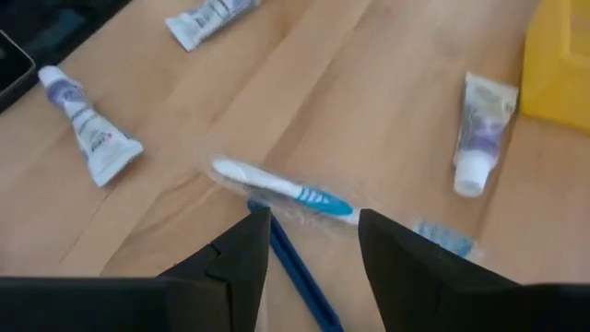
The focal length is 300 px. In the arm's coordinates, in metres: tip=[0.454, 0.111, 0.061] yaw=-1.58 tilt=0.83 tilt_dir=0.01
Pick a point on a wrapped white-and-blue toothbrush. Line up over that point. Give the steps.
Wrapped white-and-blue toothbrush: at (287, 192)
Going straight down, the gripper lands at: (313, 255)
Error right in the image: about -0.015 m
Error up in the image: about 0.035 m
Image right, in the arm's axes = (cos(yaw), sin(yaw)) = (cos(-1.58), sin(-1.58)) = (-0.009, -1.000)
Image up, in the arm's axes = (-sin(yaw), cos(yaw)) = (1.000, -0.009)
Move = error right * image right + error up * image up = -0.015 * (-0.009, -1.000) + 0.035 * (1.000, -0.009) = (0.035, 0.015) m
New position = tip + move = (0.454, 0.111) + (0.035, 0.015) = (0.489, 0.126) m
Distance to move = sqrt(0.035^2 + 0.015^2) = 0.038 m
Lined up already (within 0.02 m)? 0.038 >= 0.02, so no
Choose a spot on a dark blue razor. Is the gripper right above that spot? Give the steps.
Dark blue razor: at (300, 270)
Going straight down, the gripper lands at: (313, 255)
Error right in the image: about -0.008 m
Error up in the image: about -0.009 m
Image right, in the arm's axes = (cos(yaw), sin(yaw)) = (cos(-1.58), sin(-1.58)) = (-0.009, -1.000)
Image up, in the arm's axes = (-sin(yaw), cos(yaw)) = (1.000, -0.009)
Move = error right * image right + error up * image up = -0.008 * (-0.009, -1.000) + (-0.009) * (1.000, -0.009) = (-0.009, 0.008) m
New position = tip + move = (0.454, 0.111) + (-0.009, 0.008) = (0.445, 0.119) m
Distance to move = sqrt((-0.009)^2 + 0.008^2) = 0.012 m
Lined up (within 0.02 m)? 0.012 < 0.02, so yes
